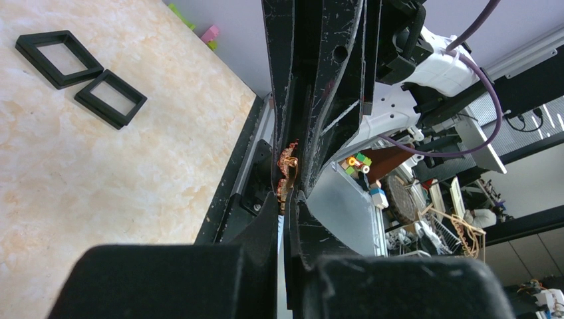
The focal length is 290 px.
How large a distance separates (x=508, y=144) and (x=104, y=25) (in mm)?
5385

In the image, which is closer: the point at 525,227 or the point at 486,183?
the point at 525,227

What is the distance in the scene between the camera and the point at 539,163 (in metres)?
4.169

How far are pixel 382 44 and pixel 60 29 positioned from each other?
459mm

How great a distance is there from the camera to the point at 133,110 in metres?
0.433

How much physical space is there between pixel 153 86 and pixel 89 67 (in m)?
0.103

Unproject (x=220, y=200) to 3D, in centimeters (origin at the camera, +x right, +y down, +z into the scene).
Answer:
(-11.8, 7.3, 51.1)

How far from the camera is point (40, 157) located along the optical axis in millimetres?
331

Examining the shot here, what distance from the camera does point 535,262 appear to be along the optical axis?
360.5 centimetres

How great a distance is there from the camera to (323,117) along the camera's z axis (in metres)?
0.162

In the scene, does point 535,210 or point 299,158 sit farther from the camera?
point 535,210

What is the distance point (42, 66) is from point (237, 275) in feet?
1.561

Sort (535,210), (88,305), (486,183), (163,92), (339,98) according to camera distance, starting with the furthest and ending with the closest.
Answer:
(486,183) → (535,210) → (163,92) → (339,98) → (88,305)

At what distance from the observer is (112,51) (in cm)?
47.4

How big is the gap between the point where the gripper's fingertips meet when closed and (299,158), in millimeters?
22

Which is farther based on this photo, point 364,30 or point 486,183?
point 486,183

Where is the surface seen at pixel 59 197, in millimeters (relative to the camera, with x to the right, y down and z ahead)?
(-261, 44, 326)

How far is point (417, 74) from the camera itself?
1.212ft

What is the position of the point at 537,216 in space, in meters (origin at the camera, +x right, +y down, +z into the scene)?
(3.136, 0.720, 3.559)

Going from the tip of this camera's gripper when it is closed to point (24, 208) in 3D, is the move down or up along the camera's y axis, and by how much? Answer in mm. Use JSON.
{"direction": "down", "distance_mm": 32}

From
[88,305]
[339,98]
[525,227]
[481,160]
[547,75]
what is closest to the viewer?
[88,305]

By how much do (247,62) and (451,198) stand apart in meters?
3.204

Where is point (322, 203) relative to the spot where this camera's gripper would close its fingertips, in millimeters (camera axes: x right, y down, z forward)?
(94, 97, 611)

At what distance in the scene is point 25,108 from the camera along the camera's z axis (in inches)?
13.41

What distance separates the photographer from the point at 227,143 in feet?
1.939

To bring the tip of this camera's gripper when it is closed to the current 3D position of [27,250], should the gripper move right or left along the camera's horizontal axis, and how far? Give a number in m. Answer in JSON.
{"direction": "left", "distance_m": 0.261}

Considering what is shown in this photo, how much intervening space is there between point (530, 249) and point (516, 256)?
0.596 feet
